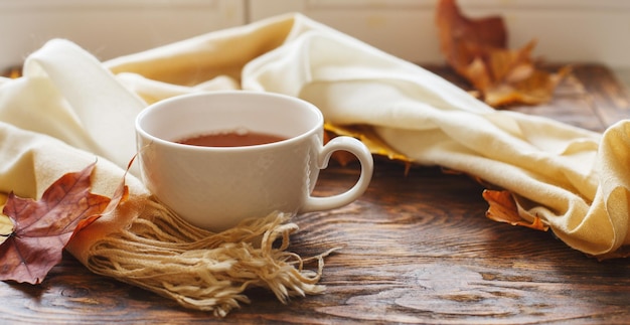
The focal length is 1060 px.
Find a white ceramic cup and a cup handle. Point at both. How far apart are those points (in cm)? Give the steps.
White ceramic cup: pixel (241, 167), depth ≈ 53.9 cm
Cup handle: pixel (357, 186), depth ≈ 58.3 cm
Offset in the image plane ≈ 6.2 cm
Depth offset = 58.3 − 53.9 = 4.4 cm
Straight-line distance = √(offset in the image plane² + depth offset²) = √(6.2² + 4.4²) = 7.6 cm
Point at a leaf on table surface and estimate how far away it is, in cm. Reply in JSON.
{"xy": [365, 139], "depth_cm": 70.1}
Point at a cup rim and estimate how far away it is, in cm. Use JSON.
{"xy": [227, 148], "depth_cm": 53.7}
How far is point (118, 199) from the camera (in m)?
0.567
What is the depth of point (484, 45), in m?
0.944
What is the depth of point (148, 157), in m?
0.558
